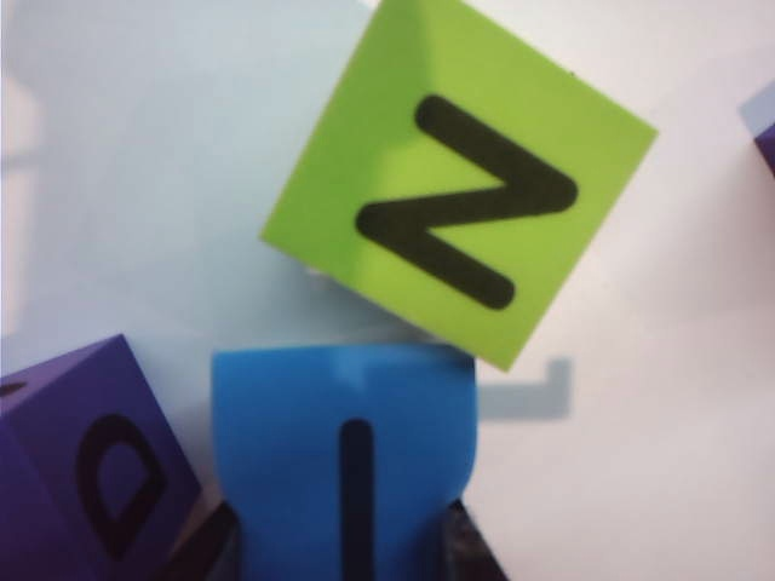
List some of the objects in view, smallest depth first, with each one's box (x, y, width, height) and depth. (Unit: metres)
green cube: [263, 0, 392, 369]; 0.085 m
purple cube: [0, 335, 200, 246]; 0.109 m

